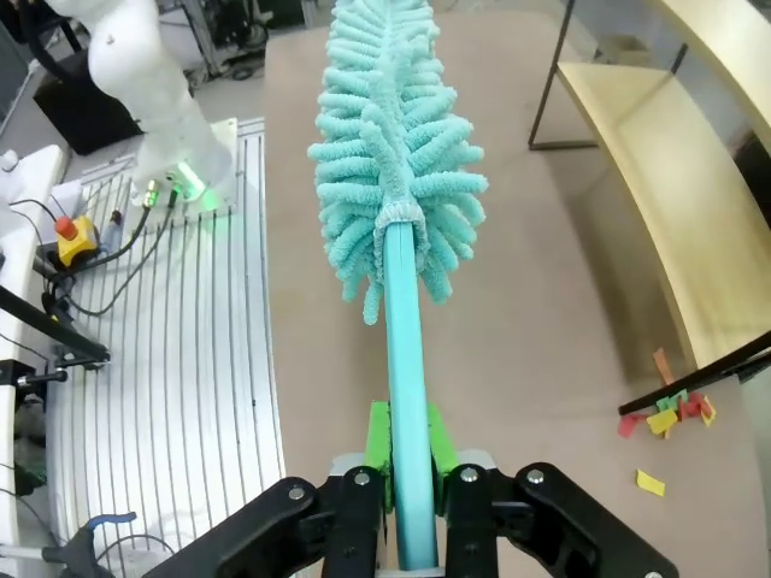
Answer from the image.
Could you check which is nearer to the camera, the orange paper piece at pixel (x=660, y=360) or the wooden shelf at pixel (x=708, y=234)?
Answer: the wooden shelf
